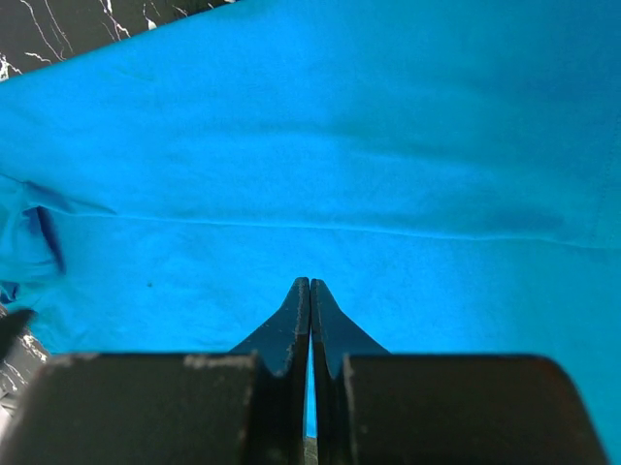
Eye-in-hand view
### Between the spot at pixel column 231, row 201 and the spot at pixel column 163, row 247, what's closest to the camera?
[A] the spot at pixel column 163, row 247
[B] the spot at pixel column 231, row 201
B

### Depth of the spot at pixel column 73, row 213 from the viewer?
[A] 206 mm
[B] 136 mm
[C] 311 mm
C

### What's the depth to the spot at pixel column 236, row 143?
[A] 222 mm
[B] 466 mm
A

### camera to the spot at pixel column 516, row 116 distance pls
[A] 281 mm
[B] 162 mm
B

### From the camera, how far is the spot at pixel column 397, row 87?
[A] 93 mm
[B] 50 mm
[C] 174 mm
C

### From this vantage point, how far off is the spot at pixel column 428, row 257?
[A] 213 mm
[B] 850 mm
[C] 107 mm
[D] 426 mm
A

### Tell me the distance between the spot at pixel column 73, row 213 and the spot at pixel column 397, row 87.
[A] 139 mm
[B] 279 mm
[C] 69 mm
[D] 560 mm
B

